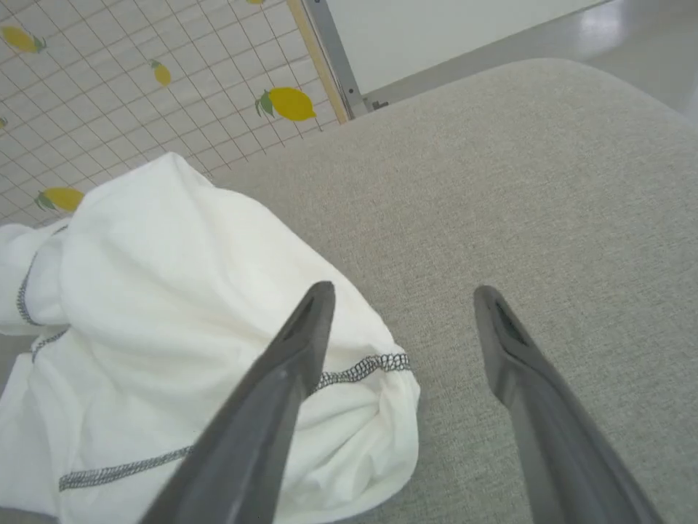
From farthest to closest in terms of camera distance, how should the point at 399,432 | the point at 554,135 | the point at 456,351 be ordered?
1. the point at 554,135
2. the point at 456,351
3. the point at 399,432

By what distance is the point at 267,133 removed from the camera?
0.870m

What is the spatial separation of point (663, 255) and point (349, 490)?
0.703 ft

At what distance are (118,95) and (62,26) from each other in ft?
0.450

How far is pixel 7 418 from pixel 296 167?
0.960 feet

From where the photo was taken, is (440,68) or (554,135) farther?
(440,68)

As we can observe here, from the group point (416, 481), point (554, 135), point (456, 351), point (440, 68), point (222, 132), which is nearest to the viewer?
point (416, 481)

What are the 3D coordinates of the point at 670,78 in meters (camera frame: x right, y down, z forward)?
(0.779, -0.447, 0.766)

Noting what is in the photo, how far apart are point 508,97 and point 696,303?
243 mm

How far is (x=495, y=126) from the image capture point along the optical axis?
1.000ft

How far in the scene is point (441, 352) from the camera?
19.6 centimetres

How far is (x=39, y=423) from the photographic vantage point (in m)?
0.249

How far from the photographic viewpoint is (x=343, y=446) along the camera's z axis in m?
0.158

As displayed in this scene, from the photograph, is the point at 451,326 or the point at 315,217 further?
the point at 315,217

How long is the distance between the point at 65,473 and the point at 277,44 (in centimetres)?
75.8

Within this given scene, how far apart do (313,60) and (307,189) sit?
561 millimetres

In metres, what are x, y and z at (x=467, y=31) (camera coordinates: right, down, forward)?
(0.316, -0.619, 0.924)

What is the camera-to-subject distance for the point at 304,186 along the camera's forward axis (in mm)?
333

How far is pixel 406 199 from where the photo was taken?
10.91 inches

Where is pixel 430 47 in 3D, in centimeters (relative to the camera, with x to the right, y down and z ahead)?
(22.2, -58.0, 94.5)

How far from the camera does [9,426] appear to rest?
0.856 ft

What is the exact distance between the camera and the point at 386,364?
0.165m

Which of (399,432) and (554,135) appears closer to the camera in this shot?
(399,432)
